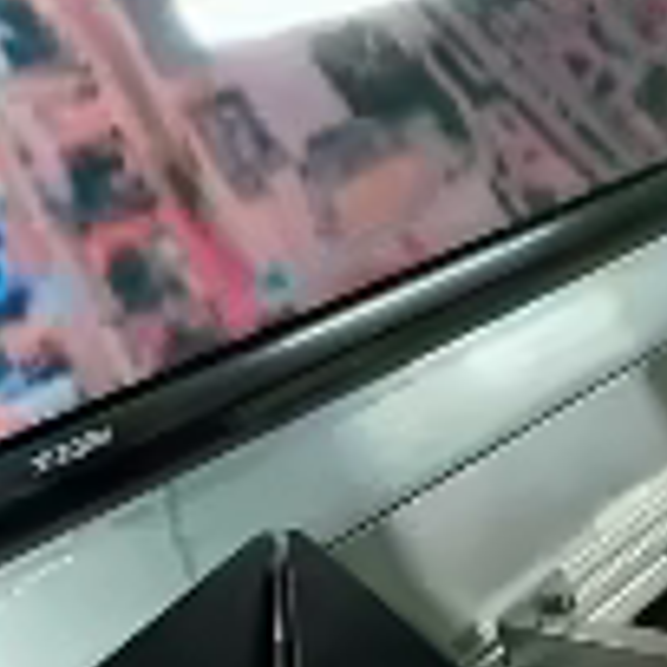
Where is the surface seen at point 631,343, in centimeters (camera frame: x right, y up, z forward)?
(11.4, -0.4, 61.0)

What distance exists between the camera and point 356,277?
535 mm

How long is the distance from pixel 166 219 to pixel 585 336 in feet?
0.607

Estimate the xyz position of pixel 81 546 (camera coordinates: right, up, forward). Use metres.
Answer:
(-0.067, -0.056, 0.413)

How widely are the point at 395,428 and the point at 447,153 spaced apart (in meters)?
0.126

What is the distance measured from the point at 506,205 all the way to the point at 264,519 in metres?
0.198

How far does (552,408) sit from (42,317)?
0.207m

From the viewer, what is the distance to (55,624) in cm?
40.1

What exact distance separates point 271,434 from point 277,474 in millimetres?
12

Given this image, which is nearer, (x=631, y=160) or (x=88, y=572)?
(x=88, y=572)

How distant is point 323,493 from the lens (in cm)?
47.5

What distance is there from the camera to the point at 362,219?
54.2 cm

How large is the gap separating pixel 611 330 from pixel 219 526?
0.218 meters

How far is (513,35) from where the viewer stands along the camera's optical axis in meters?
0.621

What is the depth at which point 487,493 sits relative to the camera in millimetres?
526

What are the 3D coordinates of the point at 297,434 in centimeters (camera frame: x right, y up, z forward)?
(-1.1, -3.1, 47.5)

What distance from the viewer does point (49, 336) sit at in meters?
0.440

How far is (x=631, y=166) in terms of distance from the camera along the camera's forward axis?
0.665 m

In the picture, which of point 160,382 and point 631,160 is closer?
point 160,382

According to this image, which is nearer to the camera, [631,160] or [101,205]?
[101,205]

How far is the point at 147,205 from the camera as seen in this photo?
473mm
